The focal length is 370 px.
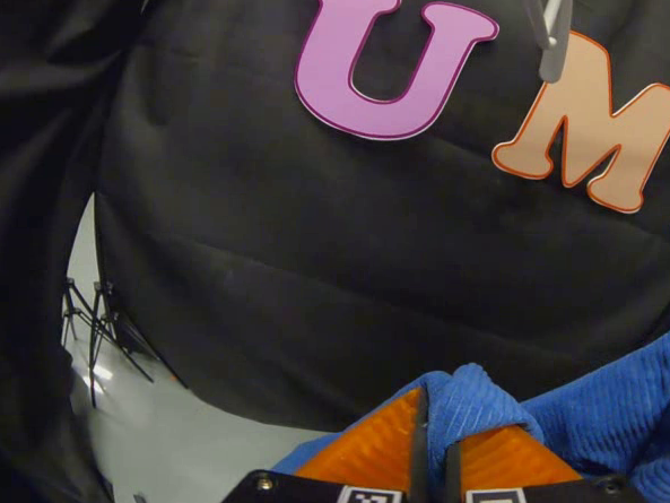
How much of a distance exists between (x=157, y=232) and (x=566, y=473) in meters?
0.72

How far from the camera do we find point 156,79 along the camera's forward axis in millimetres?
544

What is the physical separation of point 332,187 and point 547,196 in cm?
32.5

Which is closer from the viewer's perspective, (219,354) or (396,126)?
(396,126)

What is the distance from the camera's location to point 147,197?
62.2 cm

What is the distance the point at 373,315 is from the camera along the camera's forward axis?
615 mm

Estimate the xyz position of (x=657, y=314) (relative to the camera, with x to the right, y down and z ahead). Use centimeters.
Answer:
(66.7, 17.5, 53.2)

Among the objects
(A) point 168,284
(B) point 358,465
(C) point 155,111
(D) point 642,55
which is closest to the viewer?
(B) point 358,465

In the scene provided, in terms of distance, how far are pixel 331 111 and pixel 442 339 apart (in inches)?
18.83

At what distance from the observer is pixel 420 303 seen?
0.59 m

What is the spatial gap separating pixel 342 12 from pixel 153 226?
534 mm

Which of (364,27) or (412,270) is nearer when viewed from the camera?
(364,27)

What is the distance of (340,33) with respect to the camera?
1.425 ft

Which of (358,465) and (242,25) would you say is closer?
(358,465)

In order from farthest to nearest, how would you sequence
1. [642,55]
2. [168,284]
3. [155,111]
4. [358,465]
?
[168,284], [155,111], [642,55], [358,465]

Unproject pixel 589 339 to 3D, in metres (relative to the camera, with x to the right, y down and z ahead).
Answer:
(0.505, 0.222, 0.587)

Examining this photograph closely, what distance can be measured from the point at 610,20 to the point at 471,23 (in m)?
0.24

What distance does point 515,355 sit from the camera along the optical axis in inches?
24.53

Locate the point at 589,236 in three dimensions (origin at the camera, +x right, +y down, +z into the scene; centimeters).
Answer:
(40.6, -2.3, 47.7)

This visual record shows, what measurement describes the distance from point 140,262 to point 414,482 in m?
0.77

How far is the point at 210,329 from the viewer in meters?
0.73

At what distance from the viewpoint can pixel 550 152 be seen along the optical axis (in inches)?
17.00

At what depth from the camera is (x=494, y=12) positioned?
1.219 ft
